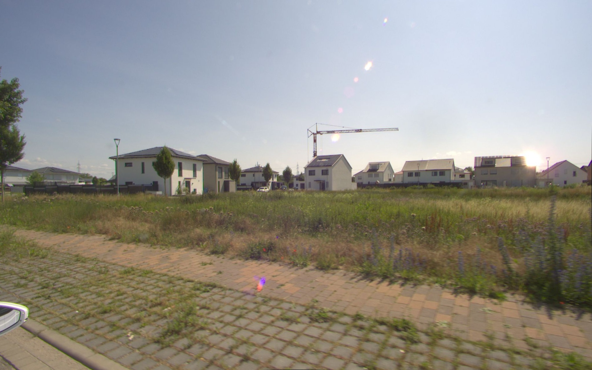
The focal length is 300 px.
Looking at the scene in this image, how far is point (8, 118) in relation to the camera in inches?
347

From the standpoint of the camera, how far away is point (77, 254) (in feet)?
22.0

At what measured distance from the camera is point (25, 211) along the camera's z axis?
44.6 ft

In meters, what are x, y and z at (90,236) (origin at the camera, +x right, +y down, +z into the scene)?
(-6.14, 1.33, 9.04)

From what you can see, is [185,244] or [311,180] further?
[311,180]

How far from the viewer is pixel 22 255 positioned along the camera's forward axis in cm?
676

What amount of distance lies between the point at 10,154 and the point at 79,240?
15.8 m

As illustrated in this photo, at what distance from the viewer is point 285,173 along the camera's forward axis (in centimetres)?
7892

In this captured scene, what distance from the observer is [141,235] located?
8.11 meters

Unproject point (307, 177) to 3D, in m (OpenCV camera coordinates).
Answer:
(2.88, -3.25, 76.13)

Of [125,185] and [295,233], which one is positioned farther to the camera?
[125,185]

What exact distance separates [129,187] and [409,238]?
4659 centimetres

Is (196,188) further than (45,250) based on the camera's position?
Yes

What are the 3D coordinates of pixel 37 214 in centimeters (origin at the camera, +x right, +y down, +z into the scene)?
(-1063, 96, 1244)

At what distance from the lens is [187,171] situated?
51315 mm

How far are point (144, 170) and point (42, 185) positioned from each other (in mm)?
16946

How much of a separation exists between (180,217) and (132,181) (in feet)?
154

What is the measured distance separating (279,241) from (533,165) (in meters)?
97.1

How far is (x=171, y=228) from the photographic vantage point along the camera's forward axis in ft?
27.0

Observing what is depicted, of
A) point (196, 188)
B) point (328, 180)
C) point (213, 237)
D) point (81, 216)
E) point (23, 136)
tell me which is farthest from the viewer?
point (328, 180)

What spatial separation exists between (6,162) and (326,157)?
6563 cm

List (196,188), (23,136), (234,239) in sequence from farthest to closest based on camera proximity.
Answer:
(196,188) > (23,136) > (234,239)

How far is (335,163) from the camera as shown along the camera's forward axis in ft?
244
